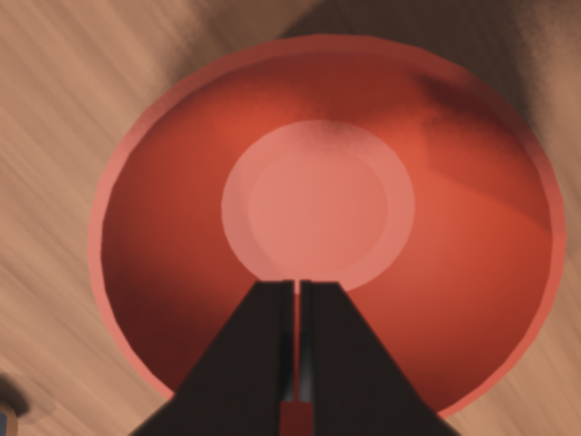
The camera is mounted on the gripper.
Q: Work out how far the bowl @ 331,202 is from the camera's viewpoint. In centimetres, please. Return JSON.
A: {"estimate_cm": 15}
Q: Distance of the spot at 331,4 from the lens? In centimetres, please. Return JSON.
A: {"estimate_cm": 13}
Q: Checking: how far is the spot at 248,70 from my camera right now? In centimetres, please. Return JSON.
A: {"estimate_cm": 11}
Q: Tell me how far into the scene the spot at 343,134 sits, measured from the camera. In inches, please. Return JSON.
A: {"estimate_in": 6}
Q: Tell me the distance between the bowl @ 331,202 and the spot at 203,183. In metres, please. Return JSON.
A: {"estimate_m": 0.04}
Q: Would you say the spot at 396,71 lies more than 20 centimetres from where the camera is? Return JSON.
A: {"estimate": false}
